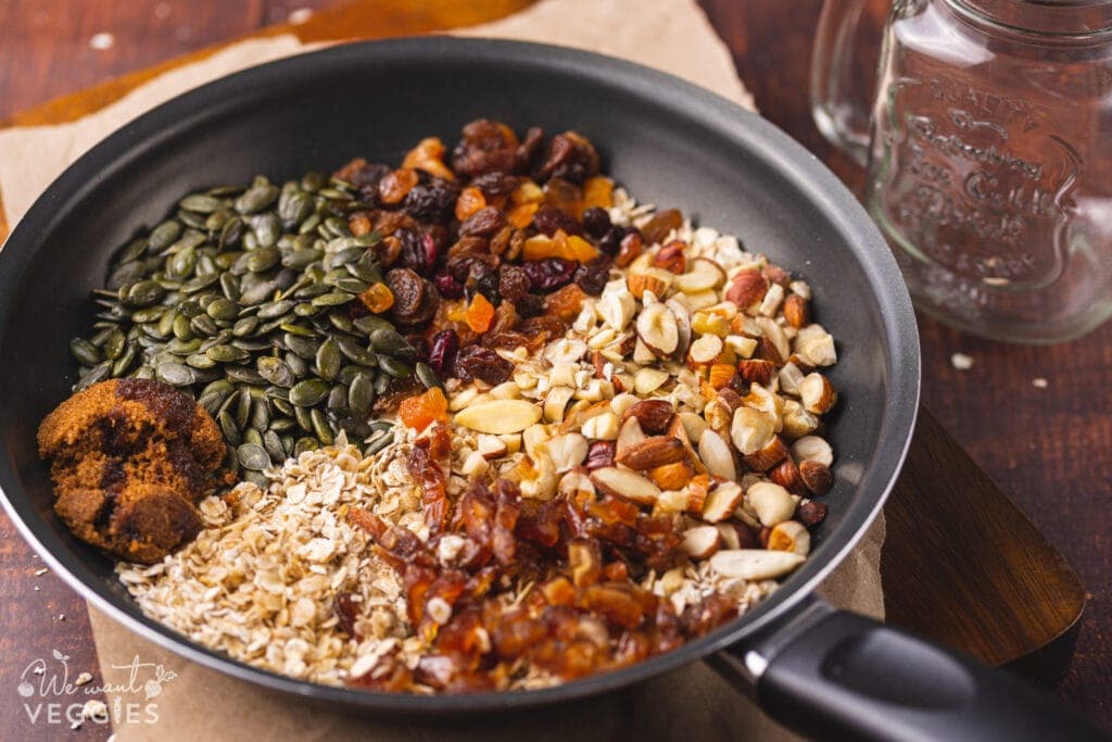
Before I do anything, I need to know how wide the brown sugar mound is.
approx. 5.5 centimetres
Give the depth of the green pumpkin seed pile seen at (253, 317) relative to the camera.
approx. 56.7 centimetres
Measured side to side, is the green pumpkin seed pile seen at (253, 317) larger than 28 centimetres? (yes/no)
no
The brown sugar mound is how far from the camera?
approx. 52.6 centimetres
